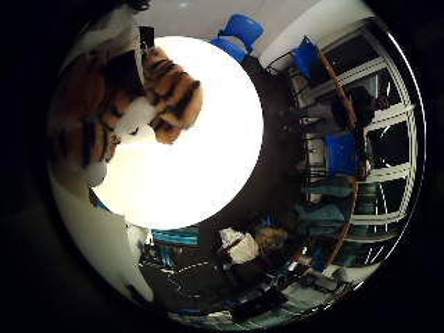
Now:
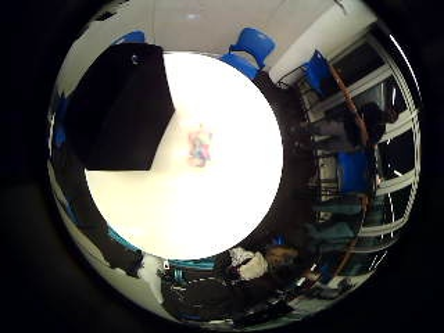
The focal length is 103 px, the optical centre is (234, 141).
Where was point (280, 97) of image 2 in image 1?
[270, 82]
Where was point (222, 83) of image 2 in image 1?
[205, 60]
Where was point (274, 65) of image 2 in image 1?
[263, 51]
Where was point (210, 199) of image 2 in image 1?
[189, 160]
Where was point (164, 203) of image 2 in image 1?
[147, 164]
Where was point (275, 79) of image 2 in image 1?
[264, 64]
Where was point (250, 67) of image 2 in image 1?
[238, 51]
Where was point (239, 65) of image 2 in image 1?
[228, 49]
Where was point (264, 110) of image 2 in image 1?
[245, 83]
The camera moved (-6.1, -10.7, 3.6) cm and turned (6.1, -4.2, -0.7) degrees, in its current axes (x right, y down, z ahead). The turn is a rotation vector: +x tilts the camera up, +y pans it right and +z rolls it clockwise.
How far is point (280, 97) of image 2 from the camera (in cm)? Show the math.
Same point in image 1: (270, 82)
Lens distortion: too large to triangulate
Depth by eye ≈ 190.7 cm
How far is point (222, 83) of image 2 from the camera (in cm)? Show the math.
Same point in image 1: (205, 60)
Lens distortion: too large to triangulate
Depth by eye ≈ 51.8 cm
